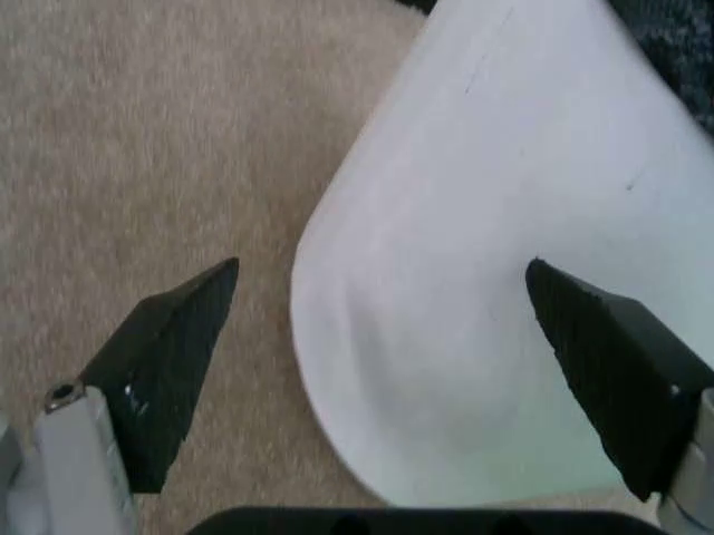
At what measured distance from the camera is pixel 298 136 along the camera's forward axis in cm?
35.7

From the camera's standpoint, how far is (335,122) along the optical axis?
39.8 centimetres

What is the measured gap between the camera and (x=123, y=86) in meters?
0.269

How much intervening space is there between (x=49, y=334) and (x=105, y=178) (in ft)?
0.279

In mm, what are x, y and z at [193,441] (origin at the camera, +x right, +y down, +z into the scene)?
(-96, 76, 211)

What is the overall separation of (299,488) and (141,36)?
0.966ft

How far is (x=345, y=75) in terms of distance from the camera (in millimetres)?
443

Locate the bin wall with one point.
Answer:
(503, 278)

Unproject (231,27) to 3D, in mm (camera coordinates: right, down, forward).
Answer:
(-125, -183, 359)

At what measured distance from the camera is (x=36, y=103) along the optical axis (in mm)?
230

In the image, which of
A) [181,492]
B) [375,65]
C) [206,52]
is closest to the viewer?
[181,492]

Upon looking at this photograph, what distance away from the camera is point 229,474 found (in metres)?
0.215

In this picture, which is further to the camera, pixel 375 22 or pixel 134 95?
pixel 375 22

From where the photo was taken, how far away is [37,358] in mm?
185

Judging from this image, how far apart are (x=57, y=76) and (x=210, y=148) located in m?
0.102

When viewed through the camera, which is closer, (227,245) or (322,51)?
(227,245)

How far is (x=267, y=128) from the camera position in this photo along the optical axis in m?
0.337

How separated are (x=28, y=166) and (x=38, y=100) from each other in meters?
0.040
